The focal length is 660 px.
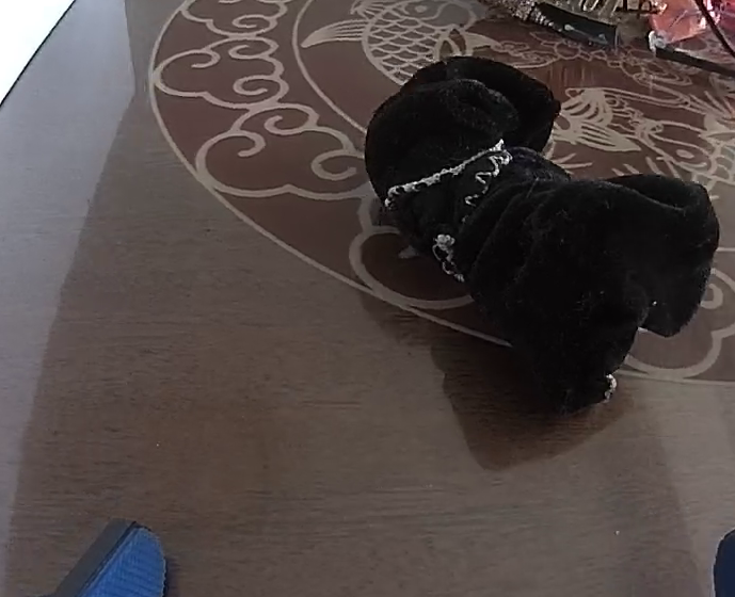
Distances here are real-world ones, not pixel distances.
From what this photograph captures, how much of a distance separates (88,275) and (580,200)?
0.401 ft

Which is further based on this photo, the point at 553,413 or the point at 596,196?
the point at 553,413

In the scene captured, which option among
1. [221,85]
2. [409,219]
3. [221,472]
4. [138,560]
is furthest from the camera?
[221,85]

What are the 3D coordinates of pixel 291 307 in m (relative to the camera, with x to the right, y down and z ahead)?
(-0.018, 0.002, 0.159)

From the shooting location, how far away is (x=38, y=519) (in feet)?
0.392

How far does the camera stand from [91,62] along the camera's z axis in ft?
0.766

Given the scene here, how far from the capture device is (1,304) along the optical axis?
15.5cm

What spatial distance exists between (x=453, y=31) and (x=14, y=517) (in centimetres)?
23.8

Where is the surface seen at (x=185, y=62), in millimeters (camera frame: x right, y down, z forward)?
(-70, -90, 233)

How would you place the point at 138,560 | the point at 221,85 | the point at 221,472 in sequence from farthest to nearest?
the point at 221,85
the point at 221,472
the point at 138,560

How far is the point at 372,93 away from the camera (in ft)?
0.732

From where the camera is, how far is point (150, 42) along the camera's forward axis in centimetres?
24.3

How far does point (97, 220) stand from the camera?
0.176 metres

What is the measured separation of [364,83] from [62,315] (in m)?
0.132

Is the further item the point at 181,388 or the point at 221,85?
the point at 221,85

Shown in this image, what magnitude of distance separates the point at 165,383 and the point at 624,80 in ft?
0.704

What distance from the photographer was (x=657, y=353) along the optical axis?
15.7 centimetres

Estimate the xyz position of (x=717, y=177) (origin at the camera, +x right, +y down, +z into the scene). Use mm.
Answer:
(124, -45, 210)

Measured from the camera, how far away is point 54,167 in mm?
191

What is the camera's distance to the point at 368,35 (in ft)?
0.829

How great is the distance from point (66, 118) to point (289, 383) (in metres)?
0.136

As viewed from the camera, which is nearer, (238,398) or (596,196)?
(596,196)

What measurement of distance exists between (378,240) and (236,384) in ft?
0.185
